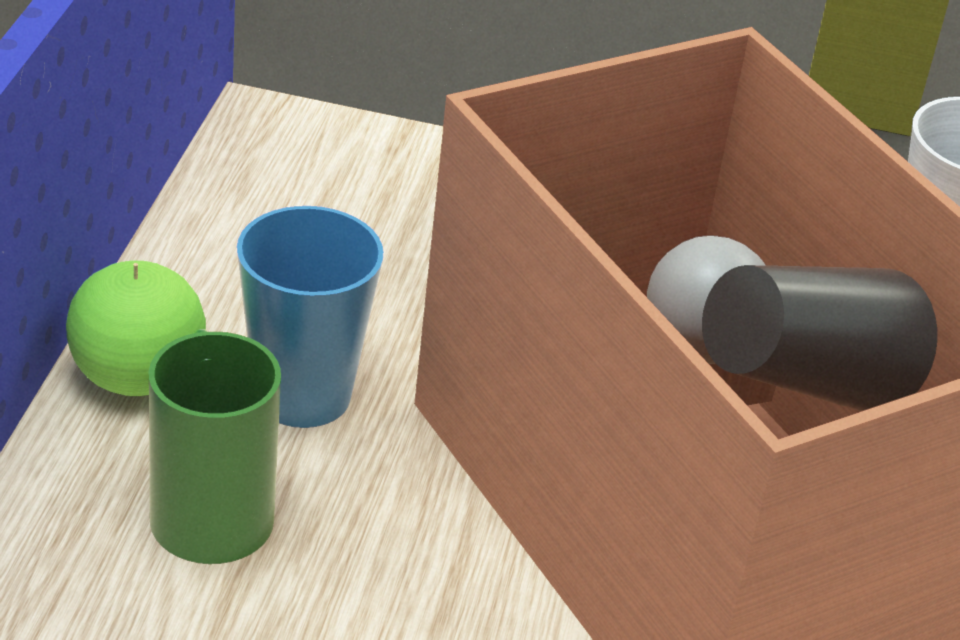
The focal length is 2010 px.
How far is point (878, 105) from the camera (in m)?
3.04
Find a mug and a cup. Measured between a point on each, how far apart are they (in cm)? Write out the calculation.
Mug: at (213, 453), depth ~ 103.9 cm
Cup: at (823, 331), depth ~ 96.8 cm
Offset across the image ~ 30.9 cm
Depth offset = 103.9 - 96.8 = 7.1 cm
Distance = sqrt(offset across the image**2 + depth offset**2) = sqrt(30.9**2 + 7.1**2) = 31.7 cm
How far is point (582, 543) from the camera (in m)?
1.06
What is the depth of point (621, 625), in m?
1.04
